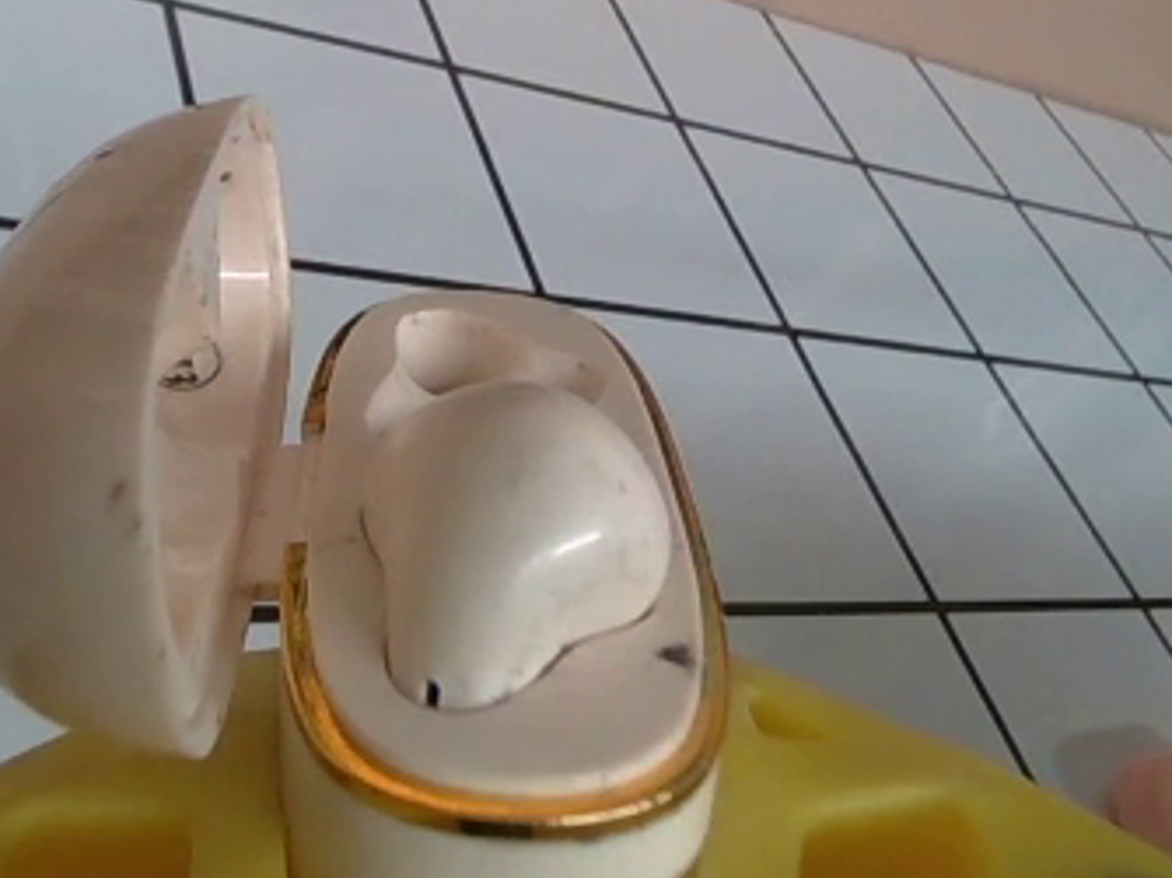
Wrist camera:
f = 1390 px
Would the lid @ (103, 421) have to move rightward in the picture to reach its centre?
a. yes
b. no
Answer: a
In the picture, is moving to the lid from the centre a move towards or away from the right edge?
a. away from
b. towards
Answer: a
